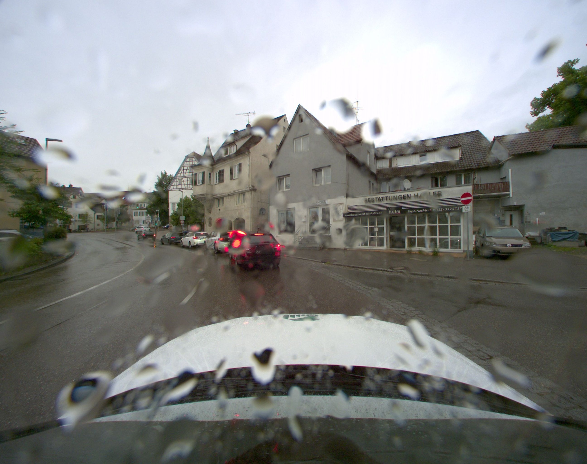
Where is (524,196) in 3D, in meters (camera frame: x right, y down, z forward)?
(18.19, -2.73, 17.61)

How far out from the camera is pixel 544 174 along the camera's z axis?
55.9 feet

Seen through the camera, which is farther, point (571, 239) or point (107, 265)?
point (571, 239)

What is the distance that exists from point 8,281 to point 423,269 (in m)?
15.2

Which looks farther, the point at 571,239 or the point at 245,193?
the point at 245,193

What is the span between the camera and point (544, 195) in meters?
17.0

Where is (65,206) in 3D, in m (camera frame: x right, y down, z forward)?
(-14.47, -1.48, 13.69)

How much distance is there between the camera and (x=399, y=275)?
24.0 feet

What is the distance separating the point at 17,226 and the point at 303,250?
2828 cm

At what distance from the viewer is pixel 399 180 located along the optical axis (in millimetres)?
22810

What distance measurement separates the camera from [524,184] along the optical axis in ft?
57.8

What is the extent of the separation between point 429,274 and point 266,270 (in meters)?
5.64

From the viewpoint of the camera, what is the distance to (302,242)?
16.6 m

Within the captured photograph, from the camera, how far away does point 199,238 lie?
62.4 ft

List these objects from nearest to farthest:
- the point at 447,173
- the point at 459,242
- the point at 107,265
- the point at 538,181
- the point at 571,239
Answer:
1. the point at 107,265
2. the point at 459,242
3. the point at 571,239
4. the point at 538,181
5. the point at 447,173

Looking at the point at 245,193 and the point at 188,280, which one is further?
the point at 245,193

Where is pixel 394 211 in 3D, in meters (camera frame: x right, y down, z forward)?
(5.80, -1.12, 13.18)

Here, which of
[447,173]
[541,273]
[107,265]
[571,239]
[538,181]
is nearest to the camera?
[541,273]

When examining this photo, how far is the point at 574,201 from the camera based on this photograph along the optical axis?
53.3ft

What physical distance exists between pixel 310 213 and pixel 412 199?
7.55m

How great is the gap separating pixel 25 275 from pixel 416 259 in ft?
54.3

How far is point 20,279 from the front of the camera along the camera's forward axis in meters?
8.32

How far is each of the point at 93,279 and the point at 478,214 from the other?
2668 centimetres
